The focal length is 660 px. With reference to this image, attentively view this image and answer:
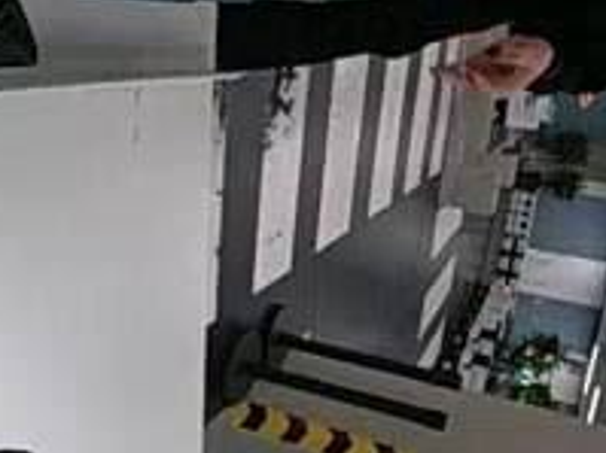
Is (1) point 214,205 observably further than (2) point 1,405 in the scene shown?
Yes

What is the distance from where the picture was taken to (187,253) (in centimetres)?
72.7

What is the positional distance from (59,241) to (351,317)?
399.1 centimetres

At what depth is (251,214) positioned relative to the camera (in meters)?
2.673

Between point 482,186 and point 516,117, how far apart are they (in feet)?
8.377

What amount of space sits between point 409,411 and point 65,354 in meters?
2.105

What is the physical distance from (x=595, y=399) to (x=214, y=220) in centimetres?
1109.3

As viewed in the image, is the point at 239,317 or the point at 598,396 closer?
the point at 239,317

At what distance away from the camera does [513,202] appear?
565.55 inches

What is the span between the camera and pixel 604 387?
1140.3 cm

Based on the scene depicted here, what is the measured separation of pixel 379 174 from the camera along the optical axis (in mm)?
4373

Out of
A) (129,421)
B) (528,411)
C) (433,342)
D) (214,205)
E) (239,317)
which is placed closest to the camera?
(129,421)

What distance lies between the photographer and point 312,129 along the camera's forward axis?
3110 millimetres

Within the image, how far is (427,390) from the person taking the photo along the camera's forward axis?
10.765 ft

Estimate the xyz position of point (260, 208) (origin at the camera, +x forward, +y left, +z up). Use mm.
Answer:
(2743, 180, 73)

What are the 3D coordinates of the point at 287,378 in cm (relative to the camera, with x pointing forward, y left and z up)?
(266.8, 6.5, -62.3)

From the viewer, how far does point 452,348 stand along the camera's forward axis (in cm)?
954.4

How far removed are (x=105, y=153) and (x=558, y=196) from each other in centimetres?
1459.0

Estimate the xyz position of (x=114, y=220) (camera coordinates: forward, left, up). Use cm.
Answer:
(59.9, 17.3, 0.5)

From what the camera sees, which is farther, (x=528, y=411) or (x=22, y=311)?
(x=528, y=411)

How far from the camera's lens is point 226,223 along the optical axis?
247.7 cm

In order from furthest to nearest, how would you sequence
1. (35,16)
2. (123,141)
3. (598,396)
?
1. (598,396)
2. (123,141)
3. (35,16)

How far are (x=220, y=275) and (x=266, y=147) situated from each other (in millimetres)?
554
